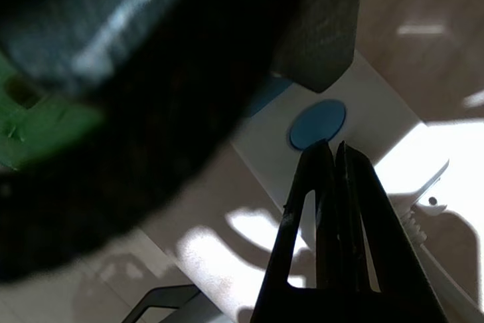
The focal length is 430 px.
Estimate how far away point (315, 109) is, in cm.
14.3
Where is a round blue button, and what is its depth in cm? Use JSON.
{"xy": [318, 123], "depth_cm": 14.2}
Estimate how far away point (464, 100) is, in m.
0.159
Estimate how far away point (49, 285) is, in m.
1.061
